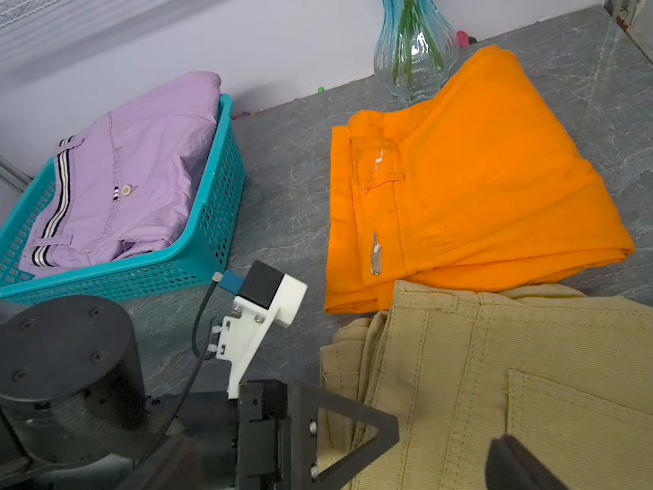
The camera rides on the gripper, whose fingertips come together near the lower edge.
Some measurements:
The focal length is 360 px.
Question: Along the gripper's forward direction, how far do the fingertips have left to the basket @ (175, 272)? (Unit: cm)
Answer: Something like 29.5cm.

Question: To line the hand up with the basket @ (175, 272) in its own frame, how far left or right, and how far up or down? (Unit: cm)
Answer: The gripper should go 18.4cm to the left and 10.5cm down.

